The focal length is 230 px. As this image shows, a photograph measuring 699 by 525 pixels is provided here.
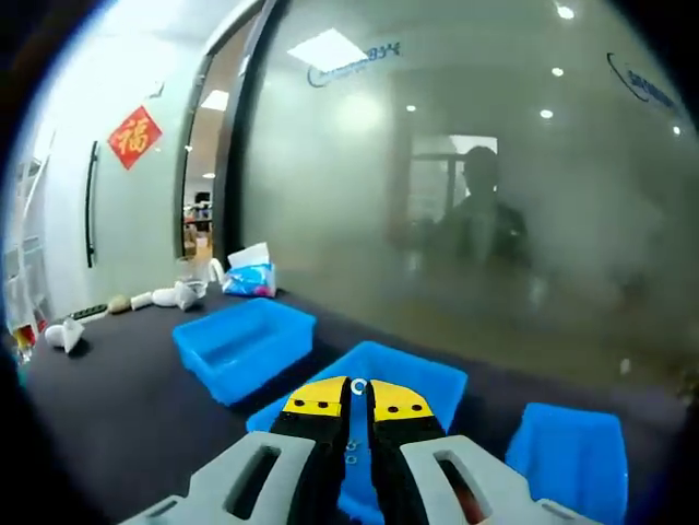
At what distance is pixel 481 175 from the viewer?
10.64 inches

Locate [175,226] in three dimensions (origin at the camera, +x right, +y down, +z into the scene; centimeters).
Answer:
(-122.6, -28.6, 115.2)

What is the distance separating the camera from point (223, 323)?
0.28m

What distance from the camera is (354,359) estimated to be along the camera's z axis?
8.86 inches

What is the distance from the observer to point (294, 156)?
0.47 m

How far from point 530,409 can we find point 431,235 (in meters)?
0.27

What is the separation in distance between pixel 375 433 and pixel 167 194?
1.69m

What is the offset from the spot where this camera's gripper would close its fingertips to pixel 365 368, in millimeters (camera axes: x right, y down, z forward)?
(-6, 51, 108)

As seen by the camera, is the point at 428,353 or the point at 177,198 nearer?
the point at 428,353

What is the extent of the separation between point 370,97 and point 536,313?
0.45 metres

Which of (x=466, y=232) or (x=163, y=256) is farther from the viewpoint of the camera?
(x=163, y=256)

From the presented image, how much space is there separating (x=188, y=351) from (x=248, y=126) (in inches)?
26.75

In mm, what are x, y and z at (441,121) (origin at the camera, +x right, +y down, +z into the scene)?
(122, -222, 281)

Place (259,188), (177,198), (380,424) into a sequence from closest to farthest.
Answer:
1. (380,424)
2. (259,188)
3. (177,198)

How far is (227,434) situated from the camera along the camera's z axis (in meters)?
0.15

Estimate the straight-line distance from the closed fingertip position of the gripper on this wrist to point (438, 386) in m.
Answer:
0.11

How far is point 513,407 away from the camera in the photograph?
0.627 ft

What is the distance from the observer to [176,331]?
21.2 cm

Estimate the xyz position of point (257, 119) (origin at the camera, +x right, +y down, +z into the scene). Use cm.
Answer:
(-31.0, -45.2, 53.8)

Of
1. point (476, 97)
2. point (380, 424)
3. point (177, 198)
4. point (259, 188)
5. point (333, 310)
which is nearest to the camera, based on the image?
point (380, 424)

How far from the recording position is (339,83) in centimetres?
36.3

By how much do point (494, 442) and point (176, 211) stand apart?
1758 mm

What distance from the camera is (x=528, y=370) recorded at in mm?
259

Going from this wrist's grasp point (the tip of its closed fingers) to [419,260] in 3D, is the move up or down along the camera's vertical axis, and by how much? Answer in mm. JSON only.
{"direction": "up", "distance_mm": 70}

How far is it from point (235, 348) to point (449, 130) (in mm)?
440

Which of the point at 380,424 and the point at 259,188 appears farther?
the point at 259,188

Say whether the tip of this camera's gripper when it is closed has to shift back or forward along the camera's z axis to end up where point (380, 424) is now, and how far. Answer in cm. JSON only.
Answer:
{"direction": "back", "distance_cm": 5.9}
